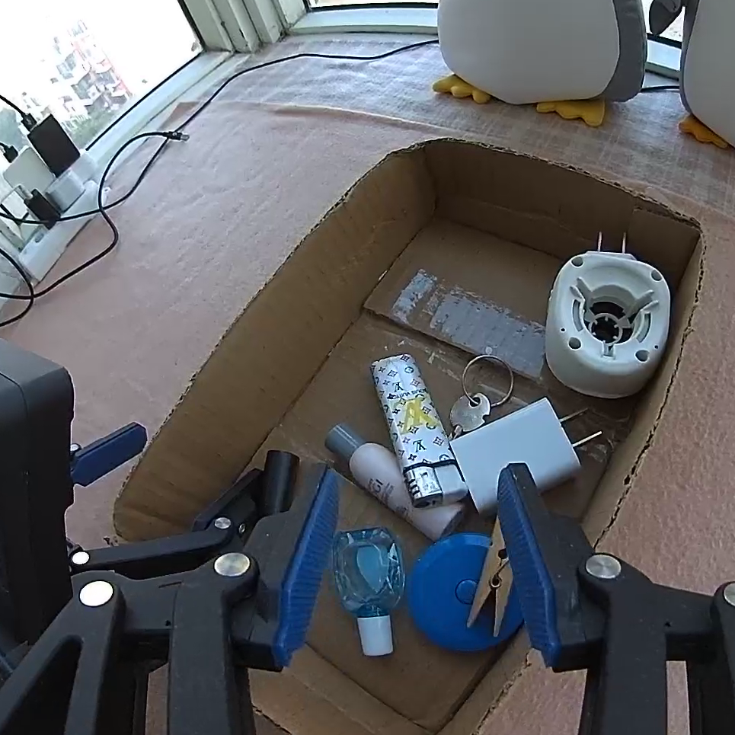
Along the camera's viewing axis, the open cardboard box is 0.205m out.
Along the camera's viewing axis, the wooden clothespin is 0.157m out.
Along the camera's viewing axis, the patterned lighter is 0.204m out.
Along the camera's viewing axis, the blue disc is 0.168m out.
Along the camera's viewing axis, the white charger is 0.187m out.
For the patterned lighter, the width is 0.023m.
